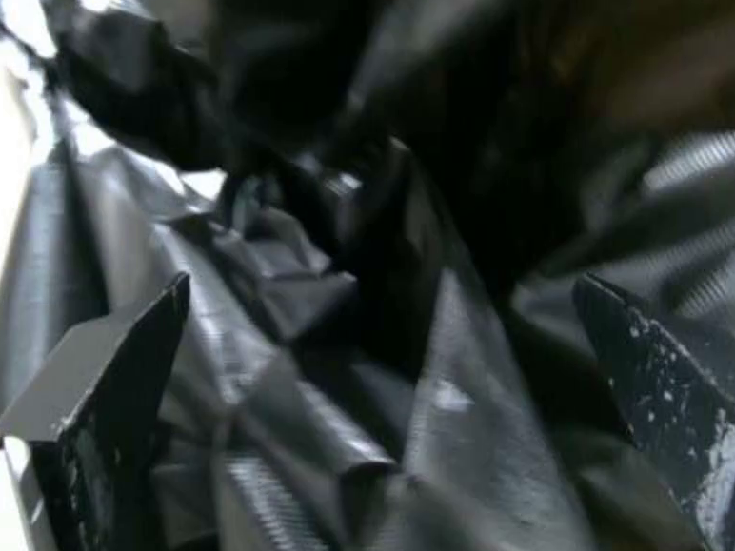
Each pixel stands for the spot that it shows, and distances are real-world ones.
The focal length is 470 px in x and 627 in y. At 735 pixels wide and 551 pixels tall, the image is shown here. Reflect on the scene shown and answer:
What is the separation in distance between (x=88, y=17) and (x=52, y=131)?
0.041 meters

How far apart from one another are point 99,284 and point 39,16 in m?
0.099

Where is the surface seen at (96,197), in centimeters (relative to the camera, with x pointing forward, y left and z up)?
(18.1, 10.9, 2.4)

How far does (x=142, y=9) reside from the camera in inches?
7.97

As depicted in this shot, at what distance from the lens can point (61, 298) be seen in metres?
0.174

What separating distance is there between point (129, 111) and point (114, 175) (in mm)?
34

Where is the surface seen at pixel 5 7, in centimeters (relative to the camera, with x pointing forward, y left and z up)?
(19.8, 16.2, 9.0)

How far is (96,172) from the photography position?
0.598 ft

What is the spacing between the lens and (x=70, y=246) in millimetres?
180

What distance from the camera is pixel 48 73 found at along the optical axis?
0.199 metres

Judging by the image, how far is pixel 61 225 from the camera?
7.08 inches

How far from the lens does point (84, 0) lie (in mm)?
199

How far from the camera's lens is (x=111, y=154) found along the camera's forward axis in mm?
185

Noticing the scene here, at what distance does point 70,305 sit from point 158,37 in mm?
94

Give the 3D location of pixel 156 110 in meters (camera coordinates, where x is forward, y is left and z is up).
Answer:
(0.204, 0.095, 0.055)

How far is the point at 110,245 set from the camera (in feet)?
0.582
